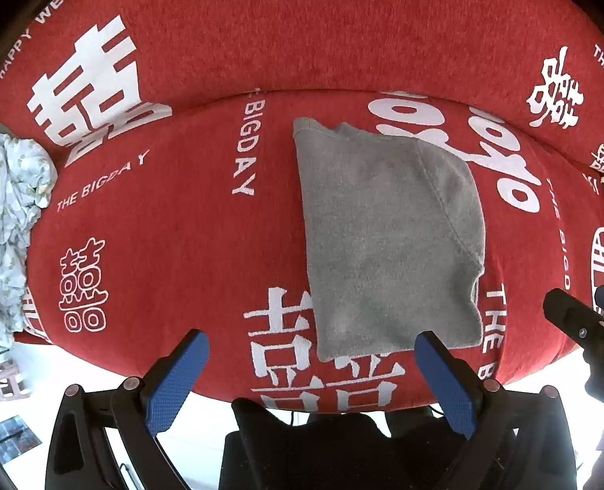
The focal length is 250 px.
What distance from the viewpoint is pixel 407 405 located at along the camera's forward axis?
30.6cm

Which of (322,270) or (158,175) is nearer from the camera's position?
(322,270)

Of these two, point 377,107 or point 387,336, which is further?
point 377,107

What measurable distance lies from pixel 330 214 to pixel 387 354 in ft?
0.651

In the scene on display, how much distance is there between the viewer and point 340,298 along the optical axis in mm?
260

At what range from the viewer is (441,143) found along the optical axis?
34.4 centimetres

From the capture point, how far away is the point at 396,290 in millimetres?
255

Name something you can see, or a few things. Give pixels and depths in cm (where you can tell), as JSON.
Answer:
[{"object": "red cushion", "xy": [180, 235], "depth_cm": 35.0}, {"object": "pale patterned cloth", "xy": [9, 227]}, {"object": "grey garment", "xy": [391, 243], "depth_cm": 26.2}]

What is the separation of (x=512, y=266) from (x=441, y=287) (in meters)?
0.180

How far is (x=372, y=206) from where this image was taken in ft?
0.889

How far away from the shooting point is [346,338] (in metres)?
0.261

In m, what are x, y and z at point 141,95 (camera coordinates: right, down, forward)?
(-0.288, -0.273, 0.312)

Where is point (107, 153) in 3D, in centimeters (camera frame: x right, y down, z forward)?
(-42.9, -21.0, 39.1)

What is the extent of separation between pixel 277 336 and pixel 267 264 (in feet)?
0.316

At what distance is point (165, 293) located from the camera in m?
0.336

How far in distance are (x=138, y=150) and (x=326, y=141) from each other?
0.371 m

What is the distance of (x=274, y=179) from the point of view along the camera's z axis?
34.6cm
